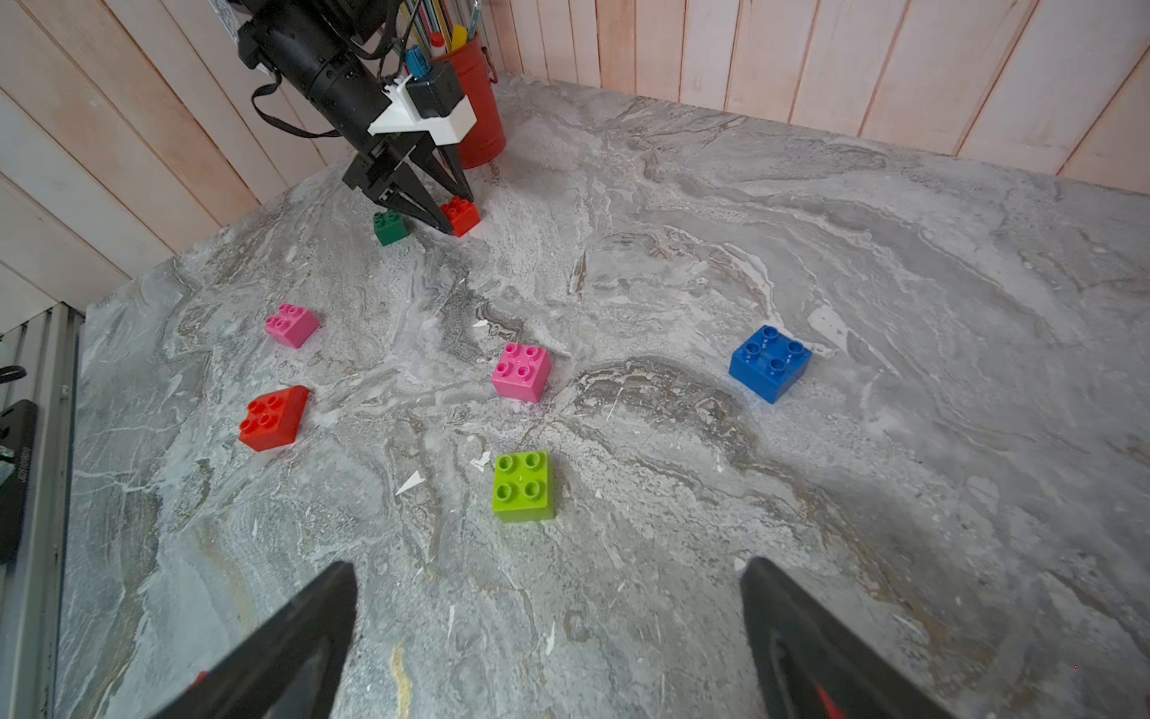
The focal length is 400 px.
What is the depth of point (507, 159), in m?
0.52
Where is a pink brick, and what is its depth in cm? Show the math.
Pixel: (521, 375)
Edges: (497, 365), (546, 379)
Size in pixels = sqrt((546 - 497)**2 + (379 - 365)**2) = 51 px
Actual size ~ 3.7 cm
Depth = focal length * actual size / size in pixels = 400 * 3.7 / 51 = 29.0 cm
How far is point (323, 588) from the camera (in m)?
0.08
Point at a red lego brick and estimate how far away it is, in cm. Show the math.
Pixel: (269, 428)
Edges: (248, 409), (298, 424)
Size in pixels = sqrt((298 - 248)**2 + (424 - 409)**2) = 52 px
Actual size ~ 3.9 cm
Depth = focal length * actual size / size in pixels = 400 * 3.9 / 52 = 30.0 cm
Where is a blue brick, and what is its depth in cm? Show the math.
Pixel: (768, 363)
Edges: (750, 388), (786, 337)
Size in pixels = sqrt((786 - 750)**2 + (388 - 337)**2) = 62 px
Actual size ~ 3.7 cm
Depth = focal length * actual size / size in pixels = 400 * 3.7 / 62 = 23.9 cm
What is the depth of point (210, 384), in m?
0.38
